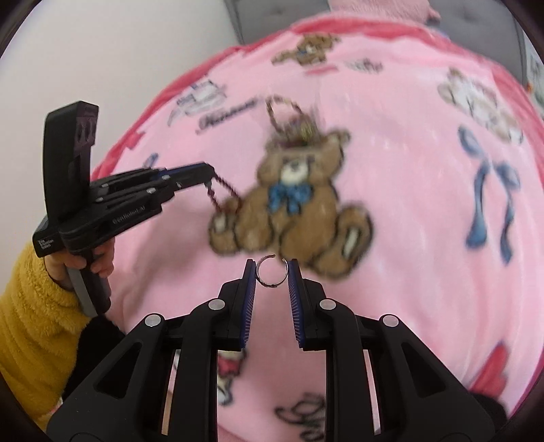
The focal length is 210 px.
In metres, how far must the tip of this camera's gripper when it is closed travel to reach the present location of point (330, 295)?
0.080

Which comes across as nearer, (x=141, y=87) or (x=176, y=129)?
(x=176, y=129)

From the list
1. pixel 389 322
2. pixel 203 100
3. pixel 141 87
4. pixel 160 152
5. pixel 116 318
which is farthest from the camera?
pixel 141 87

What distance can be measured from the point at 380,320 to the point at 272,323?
0.446 ft

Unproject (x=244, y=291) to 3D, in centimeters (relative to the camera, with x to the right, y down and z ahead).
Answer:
(-1.2, 3.5, 9.1)

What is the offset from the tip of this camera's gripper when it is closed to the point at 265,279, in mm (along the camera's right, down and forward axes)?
(-7, 29, 77)

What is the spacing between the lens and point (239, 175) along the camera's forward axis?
30.3 cm

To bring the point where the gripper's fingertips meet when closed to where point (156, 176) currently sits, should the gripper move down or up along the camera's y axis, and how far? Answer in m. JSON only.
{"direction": "up", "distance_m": 0.072}

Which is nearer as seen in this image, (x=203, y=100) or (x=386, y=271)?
(x=386, y=271)

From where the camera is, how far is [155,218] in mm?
319

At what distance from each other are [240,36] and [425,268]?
1381mm

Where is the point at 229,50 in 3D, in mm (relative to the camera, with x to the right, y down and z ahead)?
(-189, -759, 732)

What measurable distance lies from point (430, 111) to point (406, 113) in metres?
0.048

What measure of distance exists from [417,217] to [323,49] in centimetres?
57.2

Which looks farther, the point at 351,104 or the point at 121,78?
the point at 121,78

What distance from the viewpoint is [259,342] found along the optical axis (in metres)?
0.171

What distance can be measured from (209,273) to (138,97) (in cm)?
92.7

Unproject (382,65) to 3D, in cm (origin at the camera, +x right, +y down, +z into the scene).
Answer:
(26.9, -35.8, 35.2)

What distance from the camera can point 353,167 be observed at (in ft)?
0.777

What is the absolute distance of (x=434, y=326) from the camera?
0.396ft

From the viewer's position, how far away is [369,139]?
0.251 meters

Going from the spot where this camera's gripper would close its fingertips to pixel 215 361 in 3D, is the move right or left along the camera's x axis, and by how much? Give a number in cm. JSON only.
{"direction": "left", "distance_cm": 2.0}

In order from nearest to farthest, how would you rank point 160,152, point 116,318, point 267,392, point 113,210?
point 113,210, point 267,392, point 116,318, point 160,152

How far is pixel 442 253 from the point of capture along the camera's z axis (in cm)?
14.8

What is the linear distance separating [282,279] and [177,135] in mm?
425

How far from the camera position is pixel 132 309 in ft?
0.779

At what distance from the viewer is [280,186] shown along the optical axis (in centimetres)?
26.2
